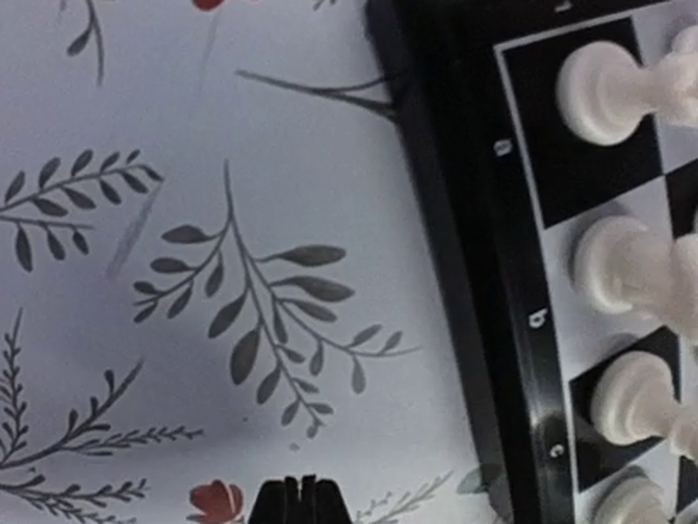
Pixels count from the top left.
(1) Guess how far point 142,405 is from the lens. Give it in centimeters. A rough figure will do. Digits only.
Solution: 10
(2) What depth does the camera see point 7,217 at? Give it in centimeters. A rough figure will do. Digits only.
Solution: 9
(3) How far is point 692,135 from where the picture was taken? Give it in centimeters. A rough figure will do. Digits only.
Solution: 11
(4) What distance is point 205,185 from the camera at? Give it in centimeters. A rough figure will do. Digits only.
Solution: 10
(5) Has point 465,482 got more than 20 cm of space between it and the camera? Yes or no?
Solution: No
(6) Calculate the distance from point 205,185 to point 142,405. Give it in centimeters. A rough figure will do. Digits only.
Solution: 4
